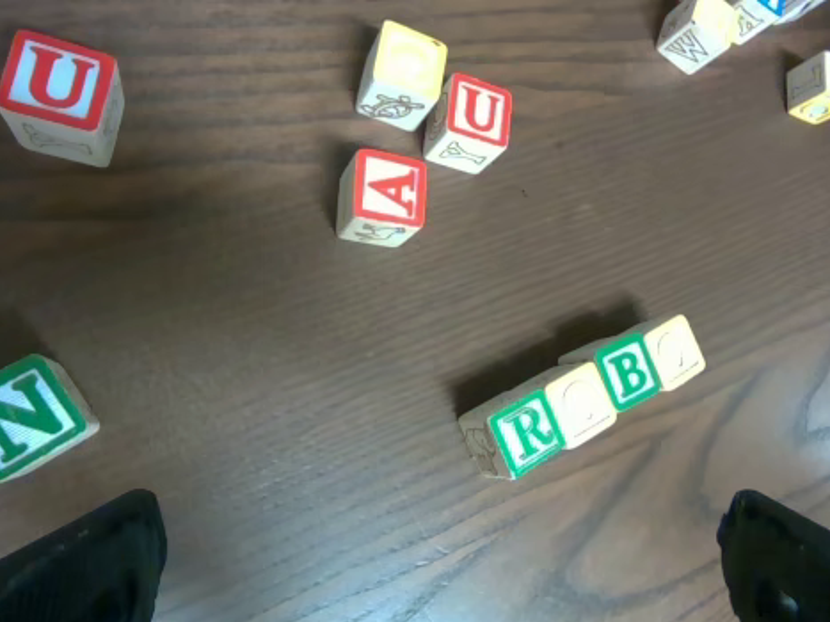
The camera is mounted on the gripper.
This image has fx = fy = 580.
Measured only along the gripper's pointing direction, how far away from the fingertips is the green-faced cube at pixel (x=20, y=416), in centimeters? Estimated 7.2 centimeters.
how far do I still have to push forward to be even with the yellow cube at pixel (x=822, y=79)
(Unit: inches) It's 13.0 inches.
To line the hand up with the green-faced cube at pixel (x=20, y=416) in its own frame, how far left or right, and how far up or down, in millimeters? Go 126 millimeters to the left and 30 millimeters down.
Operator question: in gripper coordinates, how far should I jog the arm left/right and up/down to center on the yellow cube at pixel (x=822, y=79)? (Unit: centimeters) To center the yellow cube at pixel (x=822, y=79) on the tool axis, the gripper moves 24.7 centimeters to the right and 5.0 centimeters up.
